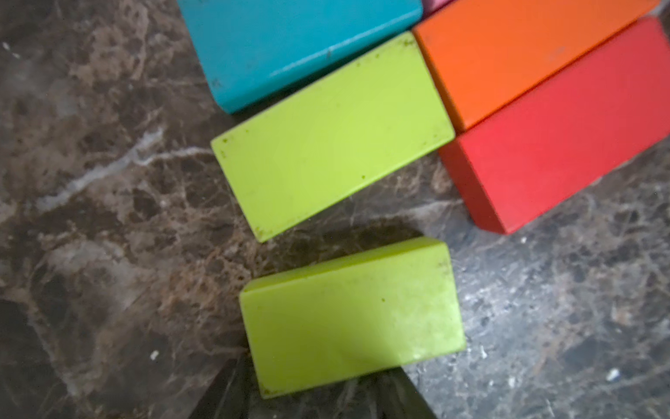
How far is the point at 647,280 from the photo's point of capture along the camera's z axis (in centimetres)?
10.6

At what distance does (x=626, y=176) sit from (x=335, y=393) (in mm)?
117

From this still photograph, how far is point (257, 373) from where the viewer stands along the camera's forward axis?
3.18 inches

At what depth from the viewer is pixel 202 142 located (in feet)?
0.294

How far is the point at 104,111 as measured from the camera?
3.39 inches

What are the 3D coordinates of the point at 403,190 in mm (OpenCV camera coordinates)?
(21, -6, 96)

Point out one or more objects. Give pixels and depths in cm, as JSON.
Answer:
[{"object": "orange brick", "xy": [533, 30], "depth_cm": 8.1}, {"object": "red brick", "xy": [572, 130], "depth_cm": 8.4}, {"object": "teal brick", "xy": [299, 21], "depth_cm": 7.6}, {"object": "green brick", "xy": [349, 314], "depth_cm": 8.2}]

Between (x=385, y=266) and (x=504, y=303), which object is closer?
(x=385, y=266)

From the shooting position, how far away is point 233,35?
0.074m

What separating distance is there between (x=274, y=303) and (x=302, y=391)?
0.038m

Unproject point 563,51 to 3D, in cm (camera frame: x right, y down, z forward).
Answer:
(6.0, -3.9, 8.3)

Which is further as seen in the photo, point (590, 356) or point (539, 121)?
point (590, 356)

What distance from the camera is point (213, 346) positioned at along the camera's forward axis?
0.094 metres

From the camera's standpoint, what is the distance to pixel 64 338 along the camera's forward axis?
0.089 m

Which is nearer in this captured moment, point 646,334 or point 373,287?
point 373,287

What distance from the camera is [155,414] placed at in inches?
3.69

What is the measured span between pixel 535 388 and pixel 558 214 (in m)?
0.056

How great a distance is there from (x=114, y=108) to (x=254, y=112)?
0.146 feet
